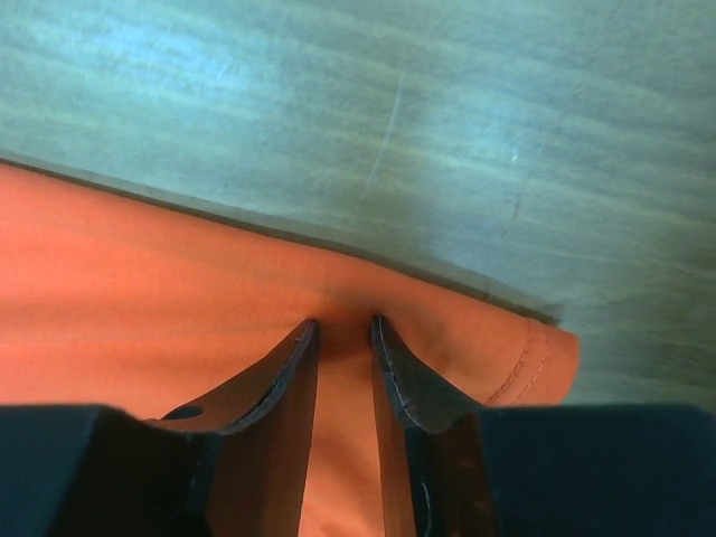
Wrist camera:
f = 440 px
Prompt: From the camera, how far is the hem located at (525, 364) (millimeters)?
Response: 148 millimeters

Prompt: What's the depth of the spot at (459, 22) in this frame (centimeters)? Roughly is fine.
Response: 12 centimeters

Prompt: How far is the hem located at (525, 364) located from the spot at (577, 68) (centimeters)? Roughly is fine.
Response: 9 centimeters

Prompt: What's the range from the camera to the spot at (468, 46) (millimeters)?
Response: 118 millimeters

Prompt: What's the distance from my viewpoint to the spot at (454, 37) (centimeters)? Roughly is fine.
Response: 12 centimeters

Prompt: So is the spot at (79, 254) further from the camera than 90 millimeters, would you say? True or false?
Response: True

